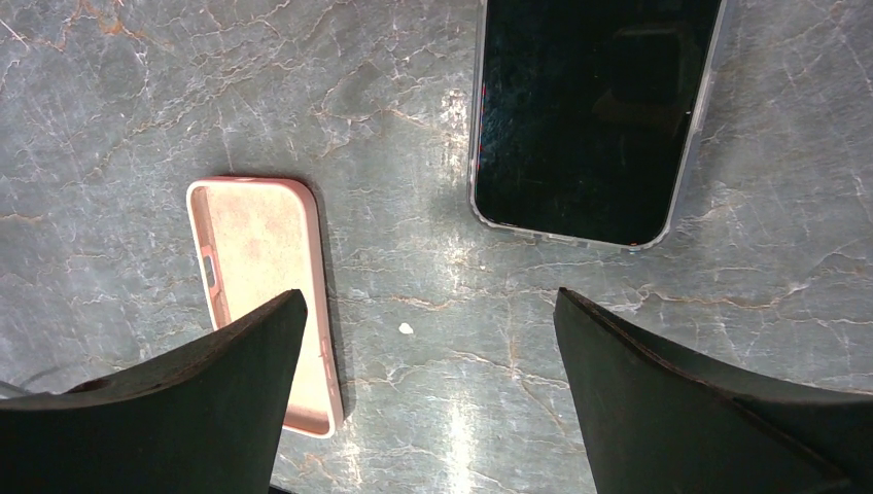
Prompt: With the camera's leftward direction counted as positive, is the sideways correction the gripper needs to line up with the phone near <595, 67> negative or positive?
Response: Negative.

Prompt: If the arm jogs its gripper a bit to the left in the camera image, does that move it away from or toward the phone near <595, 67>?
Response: Away from.

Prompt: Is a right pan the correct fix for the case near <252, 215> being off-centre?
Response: No.

